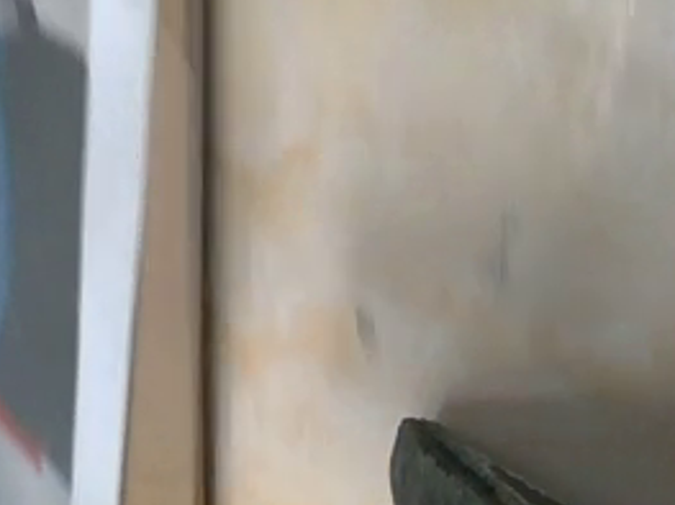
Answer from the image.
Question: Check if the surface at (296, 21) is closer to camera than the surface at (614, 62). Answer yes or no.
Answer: no

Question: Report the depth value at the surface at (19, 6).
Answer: 186 mm

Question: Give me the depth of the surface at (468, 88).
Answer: 131 mm

